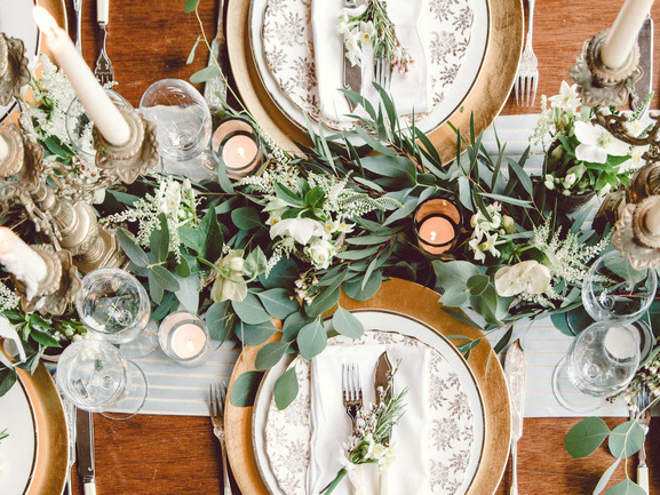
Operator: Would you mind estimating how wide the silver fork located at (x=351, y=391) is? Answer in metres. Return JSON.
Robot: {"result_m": 0.022}
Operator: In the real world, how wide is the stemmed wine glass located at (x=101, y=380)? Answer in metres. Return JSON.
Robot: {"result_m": 0.076}
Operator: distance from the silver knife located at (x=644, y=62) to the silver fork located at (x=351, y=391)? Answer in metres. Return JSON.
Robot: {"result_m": 0.499}
